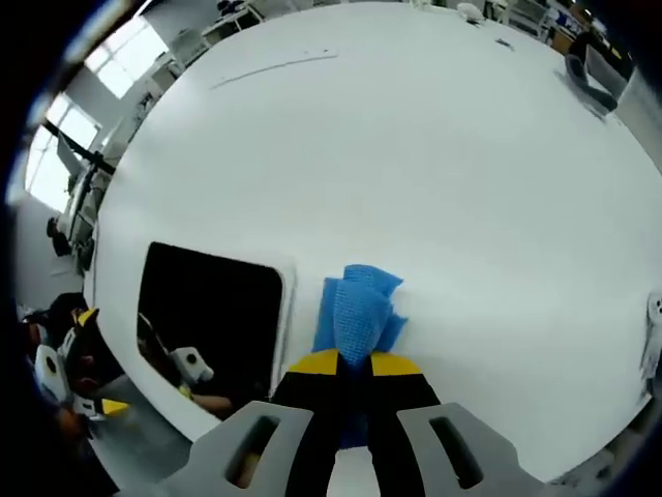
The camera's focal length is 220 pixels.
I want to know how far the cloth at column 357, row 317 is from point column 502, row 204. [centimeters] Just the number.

15.7

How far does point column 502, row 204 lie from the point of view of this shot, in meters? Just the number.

0.151

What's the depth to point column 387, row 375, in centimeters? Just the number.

8.1

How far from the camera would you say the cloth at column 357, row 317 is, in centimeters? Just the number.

10.1

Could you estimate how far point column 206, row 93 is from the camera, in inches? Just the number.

11.8

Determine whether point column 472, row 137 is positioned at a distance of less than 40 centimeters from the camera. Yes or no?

Yes.

